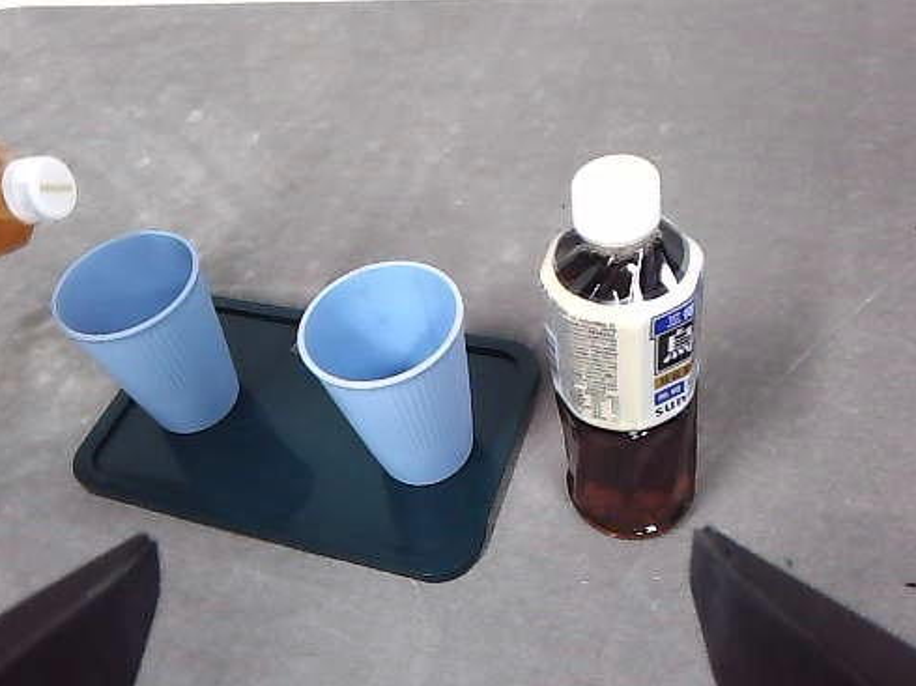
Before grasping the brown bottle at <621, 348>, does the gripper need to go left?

no

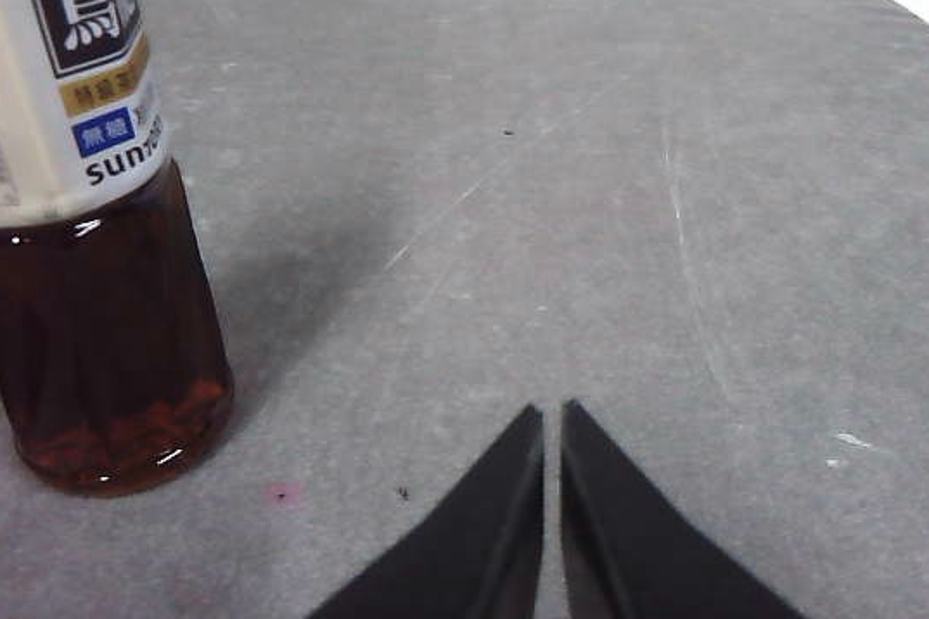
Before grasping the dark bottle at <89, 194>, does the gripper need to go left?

yes

